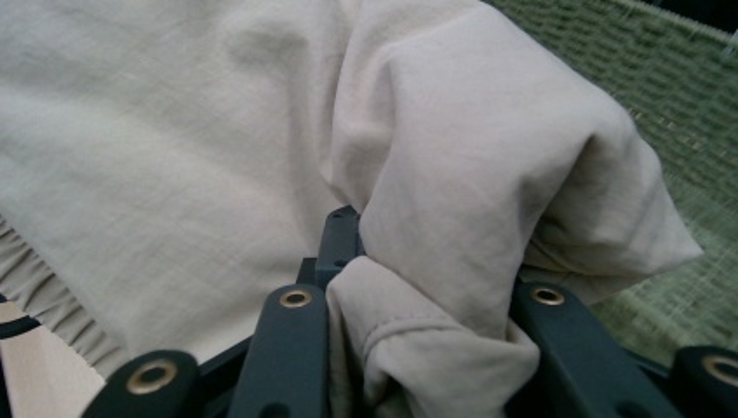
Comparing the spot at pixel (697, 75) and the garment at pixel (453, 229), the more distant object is the spot at pixel (697, 75).
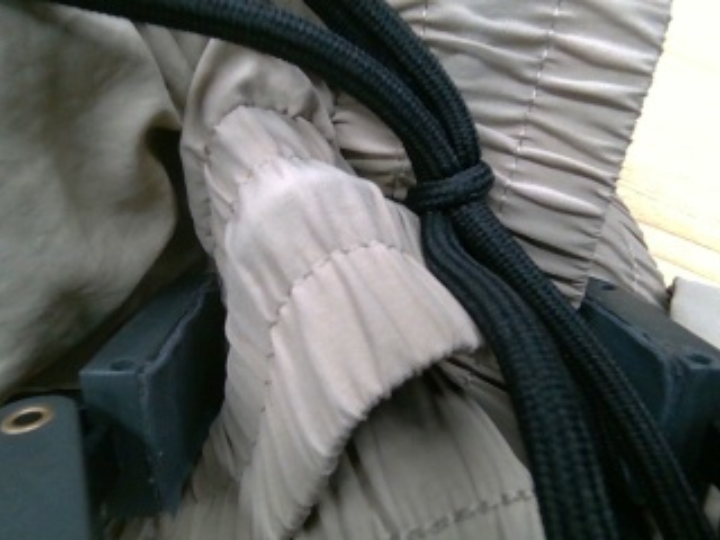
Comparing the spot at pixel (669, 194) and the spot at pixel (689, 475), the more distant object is the spot at pixel (669, 194).
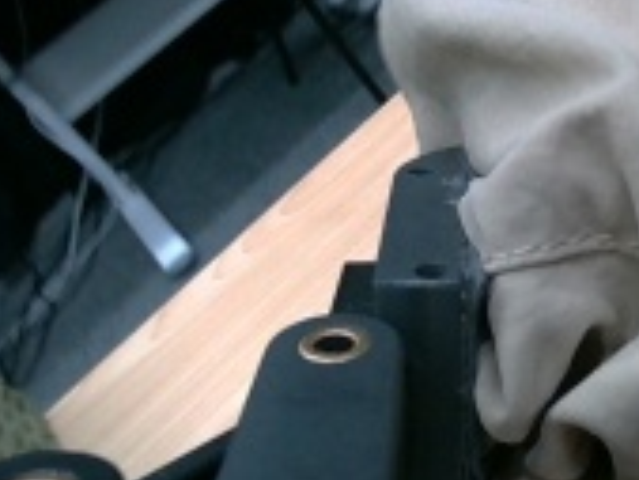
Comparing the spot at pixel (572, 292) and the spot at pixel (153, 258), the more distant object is the spot at pixel (153, 258).
